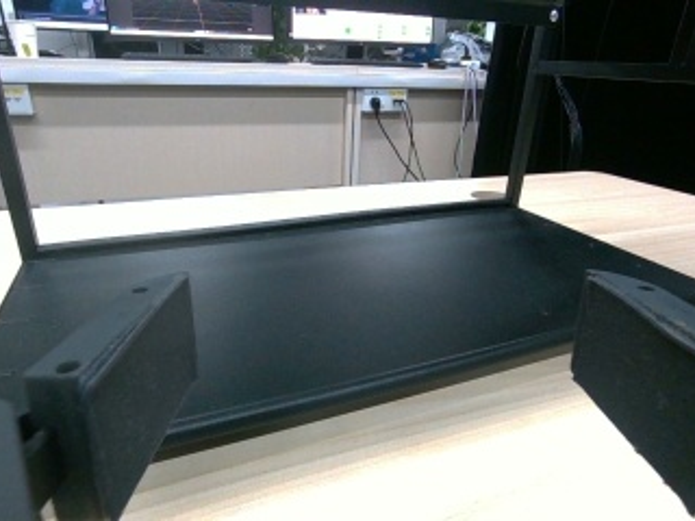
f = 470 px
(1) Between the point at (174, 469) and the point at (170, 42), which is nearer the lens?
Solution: the point at (174, 469)
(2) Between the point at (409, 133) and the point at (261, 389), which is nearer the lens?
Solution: the point at (261, 389)
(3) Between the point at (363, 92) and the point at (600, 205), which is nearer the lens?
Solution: the point at (600, 205)
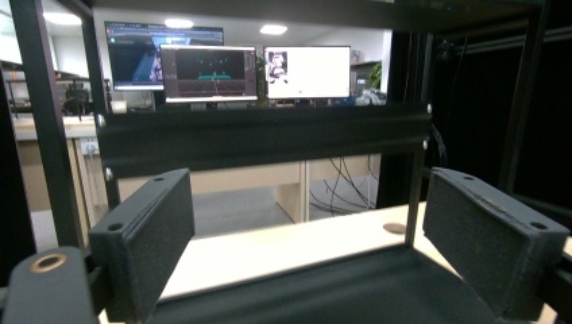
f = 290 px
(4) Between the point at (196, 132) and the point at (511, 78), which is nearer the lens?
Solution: the point at (196, 132)
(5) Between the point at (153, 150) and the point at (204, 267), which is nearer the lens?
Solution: the point at (153, 150)
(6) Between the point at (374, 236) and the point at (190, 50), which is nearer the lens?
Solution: the point at (374, 236)
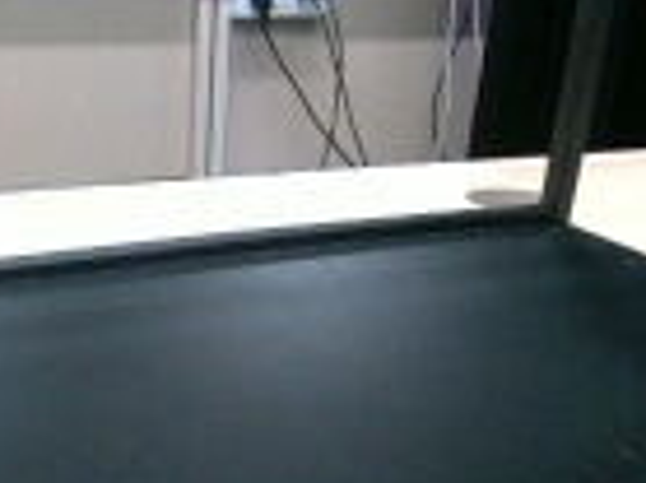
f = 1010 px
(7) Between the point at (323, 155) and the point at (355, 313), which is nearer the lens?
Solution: the point at (355, 313)
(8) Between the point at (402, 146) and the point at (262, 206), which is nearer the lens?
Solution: the point at (262, 206)
